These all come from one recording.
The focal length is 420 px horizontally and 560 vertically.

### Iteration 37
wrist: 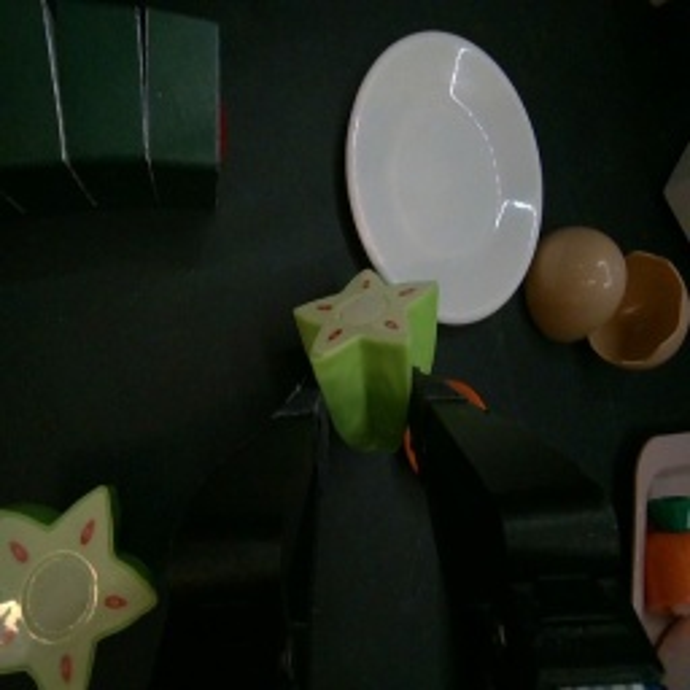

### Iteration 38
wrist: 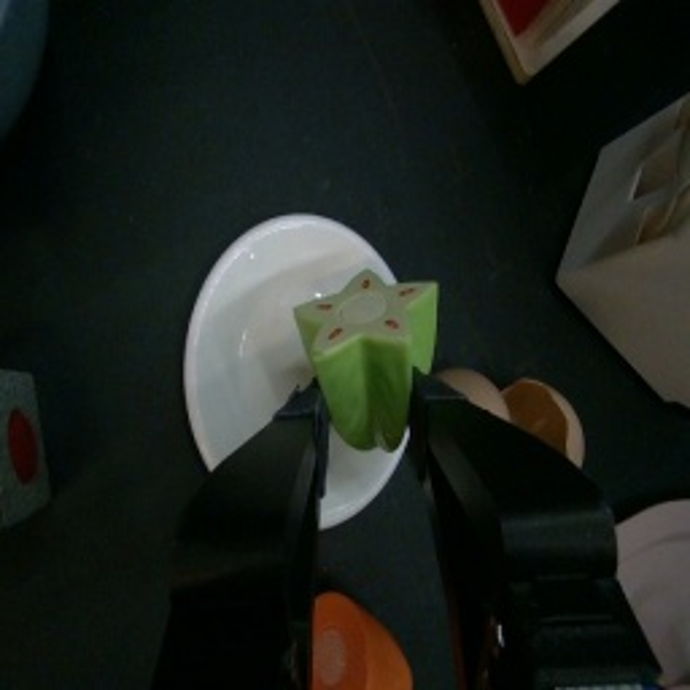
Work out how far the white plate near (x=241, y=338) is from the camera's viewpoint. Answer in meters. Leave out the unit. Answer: 0.183
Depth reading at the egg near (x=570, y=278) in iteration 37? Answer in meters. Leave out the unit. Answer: 0.198
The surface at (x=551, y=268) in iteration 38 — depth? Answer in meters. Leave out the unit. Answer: 0.239
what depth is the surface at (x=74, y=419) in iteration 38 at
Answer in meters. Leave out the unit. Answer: 0.167
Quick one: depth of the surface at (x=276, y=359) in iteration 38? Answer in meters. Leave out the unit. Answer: 0.187
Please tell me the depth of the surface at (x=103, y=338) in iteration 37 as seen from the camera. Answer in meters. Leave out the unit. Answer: 0.159
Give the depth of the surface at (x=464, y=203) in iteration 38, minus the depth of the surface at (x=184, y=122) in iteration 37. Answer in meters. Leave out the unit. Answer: 0.093
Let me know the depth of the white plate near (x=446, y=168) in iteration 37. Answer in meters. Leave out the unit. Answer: 0.203
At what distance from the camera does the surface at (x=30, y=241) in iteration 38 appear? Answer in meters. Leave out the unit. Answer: 0.170
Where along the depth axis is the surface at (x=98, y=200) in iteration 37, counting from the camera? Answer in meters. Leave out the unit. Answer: 0.153
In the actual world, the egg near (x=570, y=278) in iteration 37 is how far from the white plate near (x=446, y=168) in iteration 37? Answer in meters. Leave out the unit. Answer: 0.070
